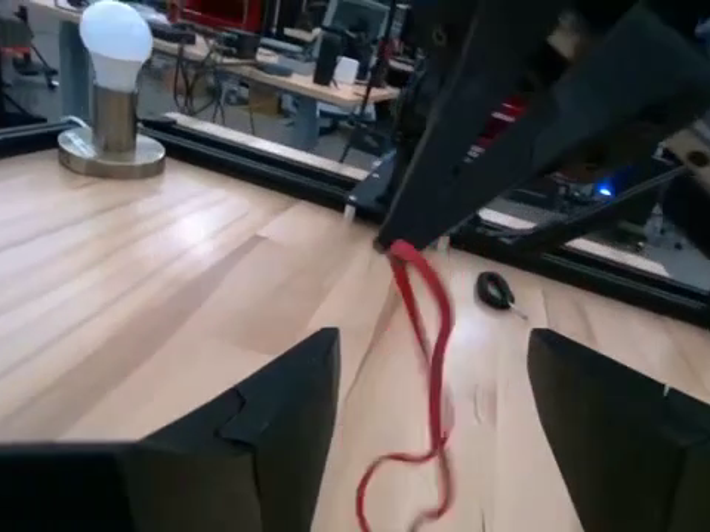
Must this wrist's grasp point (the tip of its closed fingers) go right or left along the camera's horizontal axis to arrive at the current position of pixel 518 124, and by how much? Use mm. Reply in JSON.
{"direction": "right", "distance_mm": 19}

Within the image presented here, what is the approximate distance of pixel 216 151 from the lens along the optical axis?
585 millimetres

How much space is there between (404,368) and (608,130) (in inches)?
9.21

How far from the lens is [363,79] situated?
2.081 m

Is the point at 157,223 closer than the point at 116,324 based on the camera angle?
No

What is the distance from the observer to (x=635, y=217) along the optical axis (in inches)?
18.50

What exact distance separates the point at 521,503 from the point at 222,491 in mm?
235

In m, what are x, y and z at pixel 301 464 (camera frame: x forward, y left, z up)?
(0.078, 0.009, -0.032)

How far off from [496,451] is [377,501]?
8.3cm

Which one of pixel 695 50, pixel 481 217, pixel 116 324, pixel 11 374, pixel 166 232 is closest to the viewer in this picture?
pixel 695 50

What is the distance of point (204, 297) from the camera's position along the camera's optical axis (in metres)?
0.346

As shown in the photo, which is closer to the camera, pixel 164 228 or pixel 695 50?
pixel 695 50

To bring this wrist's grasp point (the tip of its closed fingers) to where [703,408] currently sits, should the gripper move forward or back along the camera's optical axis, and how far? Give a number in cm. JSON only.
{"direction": "back", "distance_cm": 4.6}

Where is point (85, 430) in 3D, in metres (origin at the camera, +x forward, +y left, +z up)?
(0.231, 0.125, -0.077)

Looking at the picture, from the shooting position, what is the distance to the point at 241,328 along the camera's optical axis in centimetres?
32.4

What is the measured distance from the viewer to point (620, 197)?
465mm

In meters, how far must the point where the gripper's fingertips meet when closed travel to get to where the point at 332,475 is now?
0.154

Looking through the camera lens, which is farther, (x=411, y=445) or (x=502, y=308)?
(x=502, y=308)

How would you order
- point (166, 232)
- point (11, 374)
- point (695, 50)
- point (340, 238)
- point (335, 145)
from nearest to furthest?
point (695, 50) < point (11, 374) < point (166, 232) < point (340, 238) < point (335, 145)

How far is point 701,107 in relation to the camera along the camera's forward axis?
4.09 inches

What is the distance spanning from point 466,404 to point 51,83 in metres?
3.632

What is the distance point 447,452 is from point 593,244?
472 millimetres

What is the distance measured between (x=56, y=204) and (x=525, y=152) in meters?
0.425

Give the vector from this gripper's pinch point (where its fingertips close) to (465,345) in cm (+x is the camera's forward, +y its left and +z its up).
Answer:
(25.1, -6.5, -4.0)

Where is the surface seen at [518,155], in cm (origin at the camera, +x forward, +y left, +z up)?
(10.8, -3.8, 2.5)

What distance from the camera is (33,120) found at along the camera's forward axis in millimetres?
2734

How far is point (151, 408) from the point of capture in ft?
0.822
